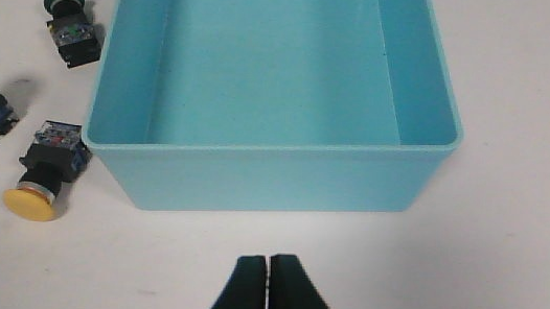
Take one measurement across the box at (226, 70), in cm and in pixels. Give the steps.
Physical size ≈ 23.6 cm
Opposite edges: (100, 70), (445, 70)
Apparent size = 445 − 100 = 345 px
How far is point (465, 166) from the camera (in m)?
0.430
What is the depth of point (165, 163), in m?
0.334
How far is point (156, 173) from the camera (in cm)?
34.8
